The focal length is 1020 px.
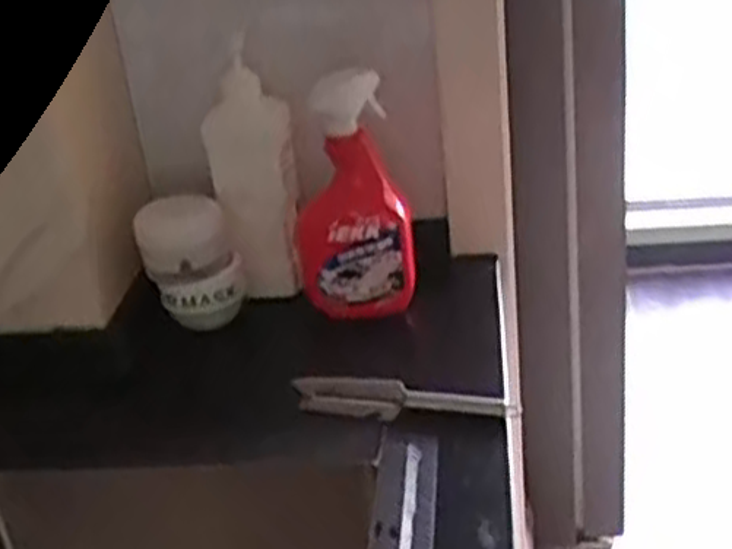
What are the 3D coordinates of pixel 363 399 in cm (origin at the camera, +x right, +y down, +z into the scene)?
(-0.2, 10.8, 88.2)

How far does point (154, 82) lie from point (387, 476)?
47.7 cm

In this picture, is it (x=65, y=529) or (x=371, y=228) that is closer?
(x=65, y=529)

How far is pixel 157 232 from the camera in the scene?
96.7 centimetres

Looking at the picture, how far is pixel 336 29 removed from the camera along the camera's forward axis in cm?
107.9

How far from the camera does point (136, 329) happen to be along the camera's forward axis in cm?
101.7

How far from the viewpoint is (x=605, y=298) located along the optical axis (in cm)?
147.8

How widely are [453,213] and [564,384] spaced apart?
20.22 inches

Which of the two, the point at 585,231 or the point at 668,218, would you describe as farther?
the point at 668,218

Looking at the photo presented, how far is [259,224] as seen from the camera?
1.033m

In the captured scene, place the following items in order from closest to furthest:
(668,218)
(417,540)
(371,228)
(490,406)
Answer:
(417,540), (490,406), (371,228), (668,218)

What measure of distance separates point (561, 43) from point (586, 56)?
1.70 inches

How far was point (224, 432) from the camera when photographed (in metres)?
1.060

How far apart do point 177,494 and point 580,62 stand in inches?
29.62

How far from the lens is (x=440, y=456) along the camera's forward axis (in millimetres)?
825

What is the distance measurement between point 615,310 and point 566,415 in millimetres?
185

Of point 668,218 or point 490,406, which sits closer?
point 490,406

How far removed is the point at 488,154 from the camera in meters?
1.063

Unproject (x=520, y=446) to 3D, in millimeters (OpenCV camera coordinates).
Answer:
(234, 259, 1525)

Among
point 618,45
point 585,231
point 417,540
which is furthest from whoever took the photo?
point 585,231

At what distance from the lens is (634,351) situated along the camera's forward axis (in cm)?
245.7

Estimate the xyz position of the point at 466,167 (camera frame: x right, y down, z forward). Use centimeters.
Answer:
(10.7, -11.4, 107.3)

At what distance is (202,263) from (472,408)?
0.310 meters
